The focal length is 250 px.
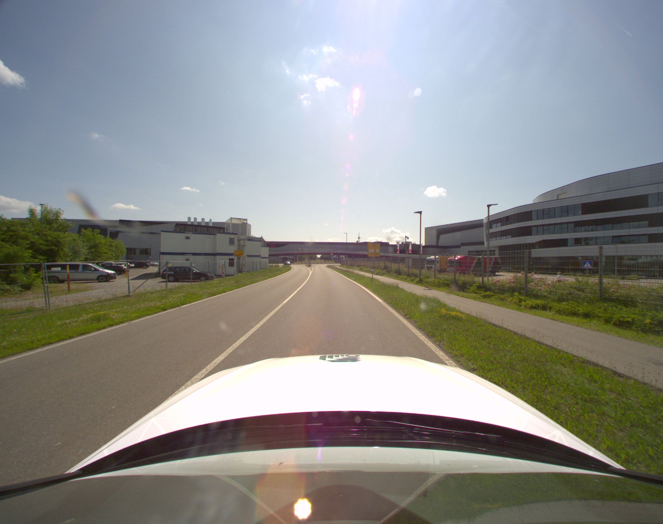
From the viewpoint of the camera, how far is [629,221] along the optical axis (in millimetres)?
52715

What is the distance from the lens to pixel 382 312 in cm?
724

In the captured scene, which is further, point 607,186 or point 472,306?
point 607,186

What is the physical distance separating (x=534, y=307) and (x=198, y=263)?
3496 centimetres

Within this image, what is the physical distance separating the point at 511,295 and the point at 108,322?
44.2ft

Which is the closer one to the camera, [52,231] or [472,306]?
[472,306]

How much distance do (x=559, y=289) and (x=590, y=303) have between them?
5.15 feet

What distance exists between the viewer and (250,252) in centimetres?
4359

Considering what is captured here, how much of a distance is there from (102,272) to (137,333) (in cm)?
2654

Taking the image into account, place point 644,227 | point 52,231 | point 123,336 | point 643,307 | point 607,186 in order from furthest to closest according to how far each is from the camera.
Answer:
point 607,186 > point 644,227 > point 52,231 > point 643,307 > point 123,336

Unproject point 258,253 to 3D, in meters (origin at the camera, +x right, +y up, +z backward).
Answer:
(-13.95, 1.32, -44.39)

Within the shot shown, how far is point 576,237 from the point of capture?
196 feet

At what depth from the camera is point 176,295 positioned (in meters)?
11.0

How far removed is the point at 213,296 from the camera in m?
11.3

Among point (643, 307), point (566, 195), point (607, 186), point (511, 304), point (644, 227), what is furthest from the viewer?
point (566, 195)

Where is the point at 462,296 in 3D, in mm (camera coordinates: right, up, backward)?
(5860, -1648, -11486)

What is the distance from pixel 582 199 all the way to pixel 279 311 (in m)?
80.4

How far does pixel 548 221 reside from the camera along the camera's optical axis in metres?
64.3

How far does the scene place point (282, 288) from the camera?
14.8 meters

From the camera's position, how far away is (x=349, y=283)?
55.8ft

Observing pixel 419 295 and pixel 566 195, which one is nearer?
pixel 419 295

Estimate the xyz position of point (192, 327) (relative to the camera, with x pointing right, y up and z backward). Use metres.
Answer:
(-3.47, -1.61, -6.00)

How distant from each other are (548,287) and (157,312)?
541 inches
